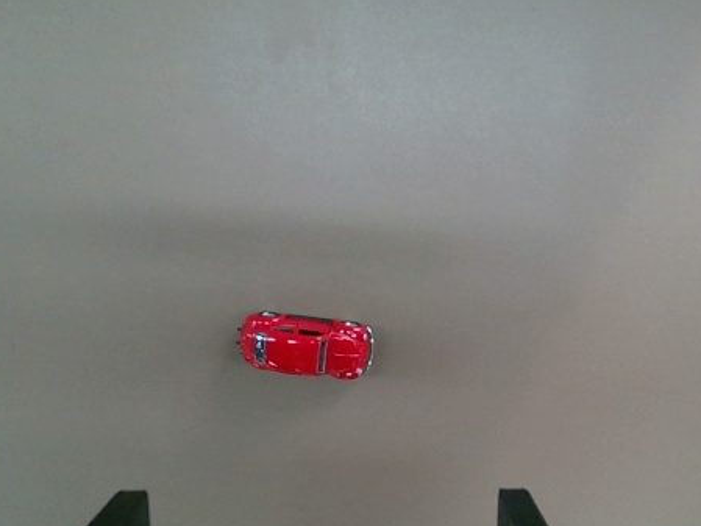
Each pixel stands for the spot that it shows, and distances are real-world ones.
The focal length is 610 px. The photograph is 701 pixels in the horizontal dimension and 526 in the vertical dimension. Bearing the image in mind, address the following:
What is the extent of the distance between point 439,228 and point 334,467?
8.66 inches

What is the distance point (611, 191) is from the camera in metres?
0.441

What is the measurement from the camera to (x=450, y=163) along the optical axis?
442 mm

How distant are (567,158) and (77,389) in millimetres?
425

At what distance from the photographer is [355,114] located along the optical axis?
43.6cm

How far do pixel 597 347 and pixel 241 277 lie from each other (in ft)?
0.934

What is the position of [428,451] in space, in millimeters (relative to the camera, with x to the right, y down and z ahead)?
(65, 157, 499)

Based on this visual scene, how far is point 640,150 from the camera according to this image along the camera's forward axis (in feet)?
1.419

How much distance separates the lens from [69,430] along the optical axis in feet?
1.654

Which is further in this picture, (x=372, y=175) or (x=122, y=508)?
(x=372, y=175)

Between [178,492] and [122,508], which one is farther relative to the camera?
[178,492]

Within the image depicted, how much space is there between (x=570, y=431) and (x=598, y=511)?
8.1cm

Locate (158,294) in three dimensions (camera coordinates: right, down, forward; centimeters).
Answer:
(-15.0, 2.5, 47.4)

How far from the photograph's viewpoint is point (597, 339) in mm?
471

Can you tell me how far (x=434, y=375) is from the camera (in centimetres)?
48.4

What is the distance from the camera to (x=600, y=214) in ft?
1.463

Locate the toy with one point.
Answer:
[306,345]
